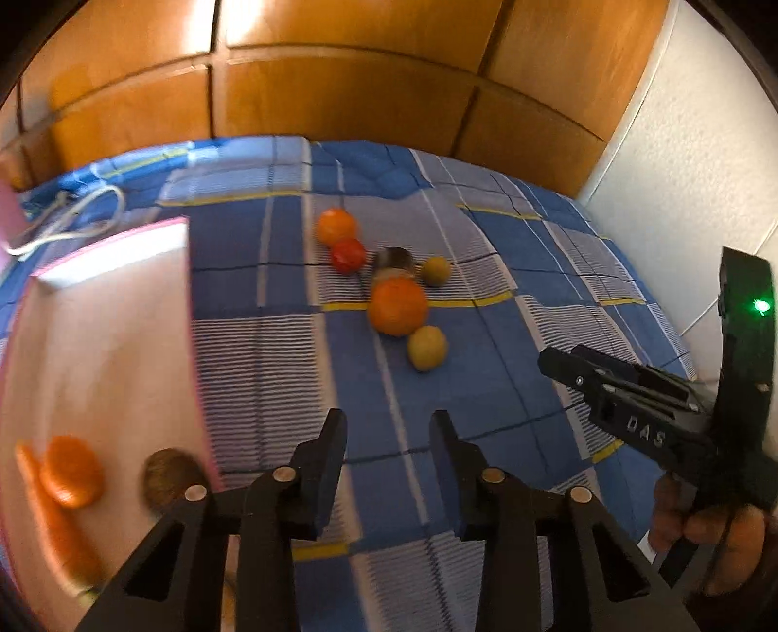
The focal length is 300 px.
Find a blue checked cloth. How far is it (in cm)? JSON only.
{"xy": [287, 347], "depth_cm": 18.4}
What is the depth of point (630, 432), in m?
0.09
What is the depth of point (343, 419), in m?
0.11
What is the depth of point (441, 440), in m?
0.10
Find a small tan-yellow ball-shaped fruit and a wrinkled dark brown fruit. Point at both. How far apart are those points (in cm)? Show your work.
Small tan-yellow ball-shaped fruit: at (428, 345), depth ≈ 18.4 cm
Wrinkled dark brown fruit: at (171, 470), depth ≈ 10.2 cm
Difference across the image ≈ 13.8 cm
Depth difference = 18.4 - 10.2 = 8.2 cm
Total distance = √(difference across the image² + depth difference²) = √(13.8² + 8.2²) = 16.1 cm
